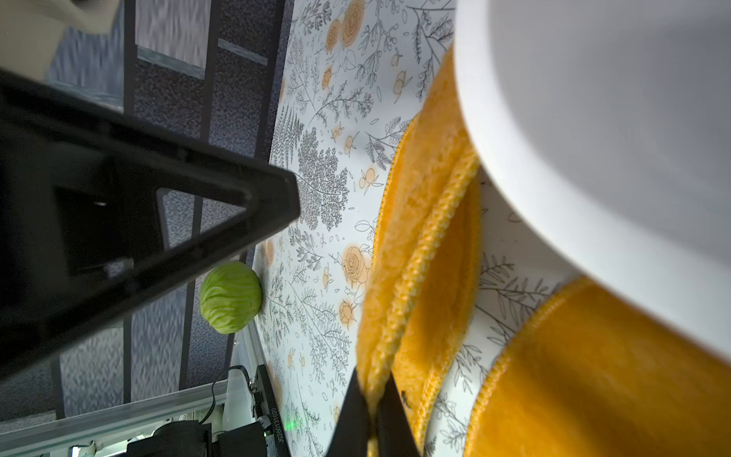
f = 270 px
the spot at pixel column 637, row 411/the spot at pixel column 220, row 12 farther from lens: The spot at pixel column 220, row 12
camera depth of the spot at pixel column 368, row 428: 72 mm
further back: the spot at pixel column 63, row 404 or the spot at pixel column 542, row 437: The spot at pixel column 63, row 404
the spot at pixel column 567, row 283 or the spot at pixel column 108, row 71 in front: The spot at pixel column 567, row 283
